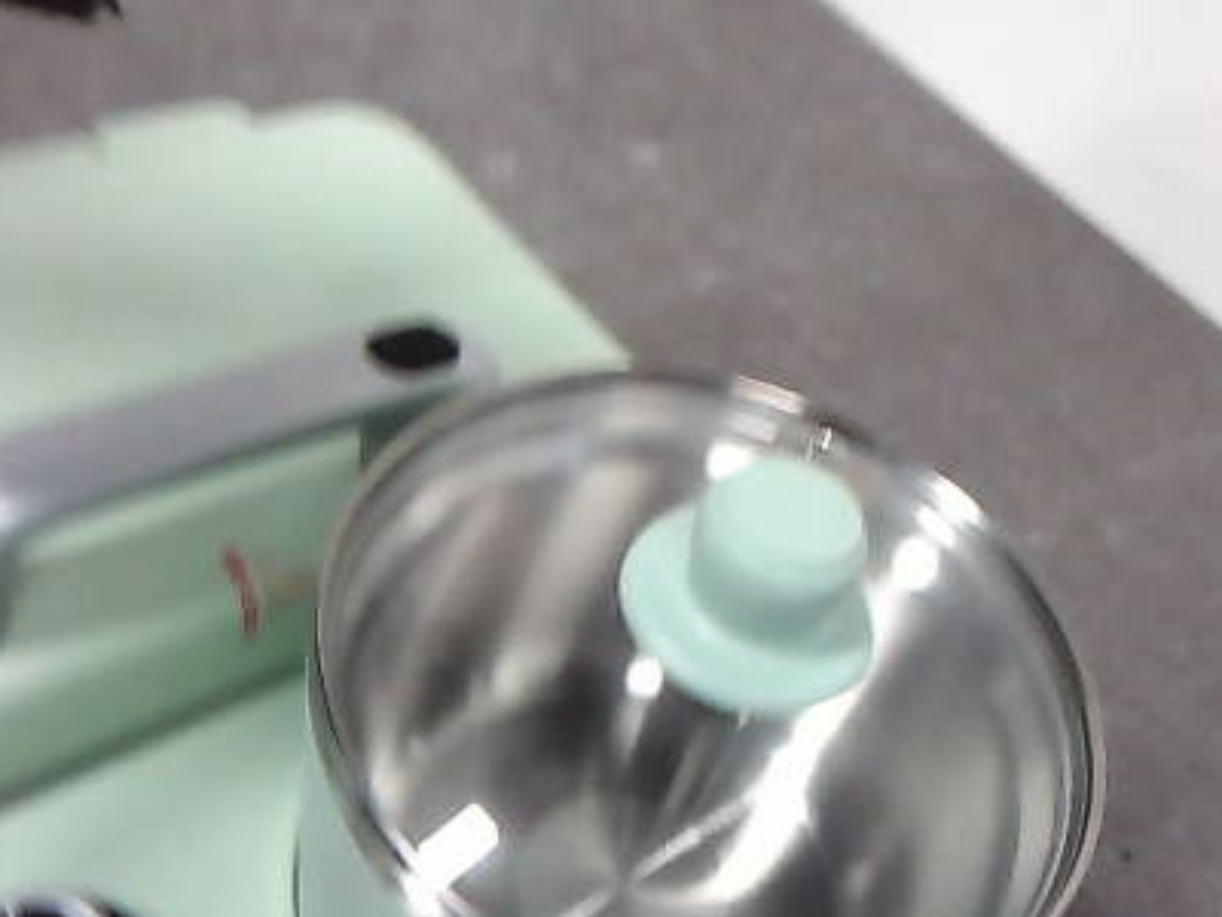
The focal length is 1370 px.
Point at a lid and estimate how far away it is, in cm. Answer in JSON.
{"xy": [676, 756], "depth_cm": 34.8}
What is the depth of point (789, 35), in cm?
73.1
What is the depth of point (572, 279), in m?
0.564
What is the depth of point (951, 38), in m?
0.725
